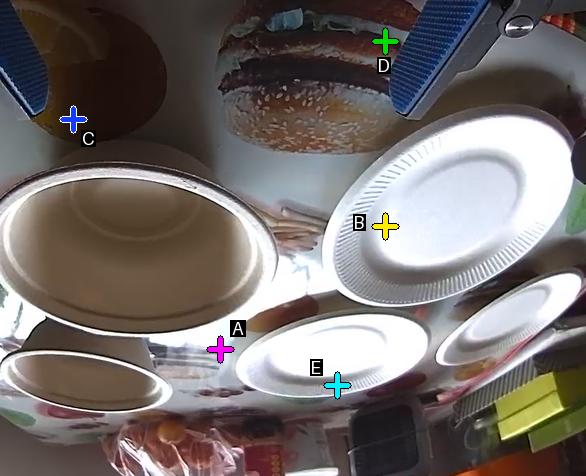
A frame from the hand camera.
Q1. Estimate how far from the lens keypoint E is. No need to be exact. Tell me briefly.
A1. Around 418 mm.

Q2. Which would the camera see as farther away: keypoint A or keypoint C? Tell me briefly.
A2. keypoint A

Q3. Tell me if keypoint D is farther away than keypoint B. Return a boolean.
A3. false

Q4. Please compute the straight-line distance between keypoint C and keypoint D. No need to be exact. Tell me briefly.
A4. Straight line: 134 mm.

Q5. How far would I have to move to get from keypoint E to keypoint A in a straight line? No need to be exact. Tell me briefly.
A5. Somewhere around 145 mm.

